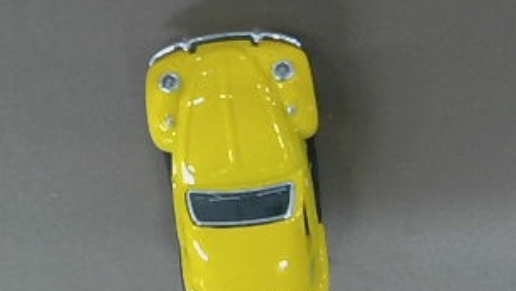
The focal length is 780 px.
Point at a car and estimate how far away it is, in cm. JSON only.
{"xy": [230, 97], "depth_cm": 21.6}
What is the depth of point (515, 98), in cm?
23.5
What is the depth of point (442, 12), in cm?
22.3
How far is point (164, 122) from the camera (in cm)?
22.3
